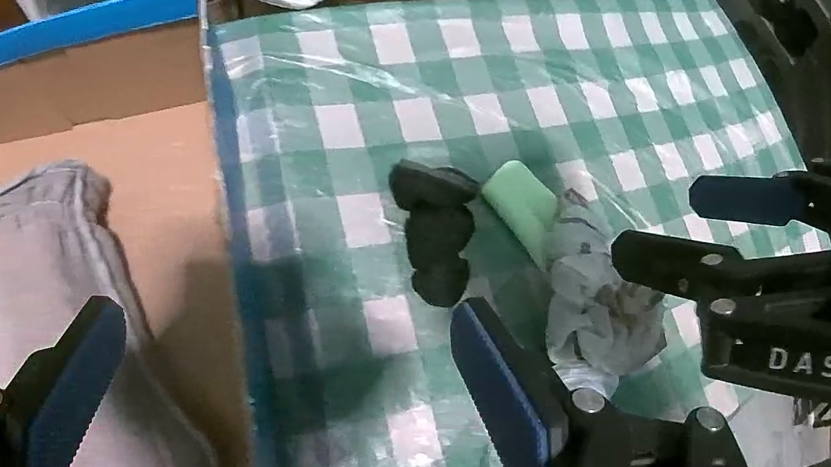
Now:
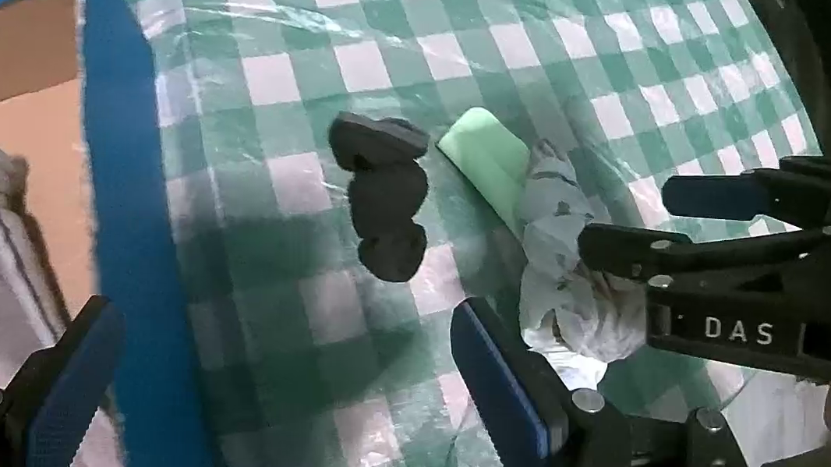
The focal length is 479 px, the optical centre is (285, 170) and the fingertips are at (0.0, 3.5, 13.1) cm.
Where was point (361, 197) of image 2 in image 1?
[415, 233]
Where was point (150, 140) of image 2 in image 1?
[235, 173]
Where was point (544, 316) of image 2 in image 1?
[567, 337]
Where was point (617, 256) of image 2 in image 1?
[655, 269]
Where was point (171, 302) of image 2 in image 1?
[248, 318]
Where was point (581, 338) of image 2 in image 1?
[597, 355]
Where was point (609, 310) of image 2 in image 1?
[621, 331]
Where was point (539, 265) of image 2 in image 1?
[564, 294]
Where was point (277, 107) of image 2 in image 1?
[345, 152]
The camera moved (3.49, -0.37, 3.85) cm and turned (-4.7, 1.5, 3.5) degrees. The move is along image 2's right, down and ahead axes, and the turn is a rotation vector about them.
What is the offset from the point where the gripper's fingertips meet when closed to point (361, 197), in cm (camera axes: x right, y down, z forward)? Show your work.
Same point in image 1: (415, 233)
Lens distortion: too large to triangulate
Depth ≈ 24.4 cm
Right of the camera = (x - centre x) · depth / focal length = (361 - 285) · 24.4 / 479 = 3.9 cm
Down from the camera = (y - centre y) · depth / focal length = (197 - 170) · 24.4 / 479 = 1.4 cm
From the fingertips = (right, down, depth) - fingertips = (3.9, 1.4, 24.4) - (0.0, 3.5, 13.1) = (3.9, -2.1, 11.3) cm
If I closed now, would that point be between the fingertips? no
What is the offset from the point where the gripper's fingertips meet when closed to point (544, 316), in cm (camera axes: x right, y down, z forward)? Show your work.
Same point in image 1: (567, 337)
Lens distortion: too large to triangulate
Depth ≈ 19.5 cm
Right of the camera ≈ 12.2 cm
Down from the camera ≈ 6.9 cm
From the fingertips = (right, down, depth) - fingertips = (12.2, 6.9, 19.5) - (0.0, 3.5, 13.1) = (12.2, 3.4, 6.4) cm
If I closed now, would that point be between the fingertips? no
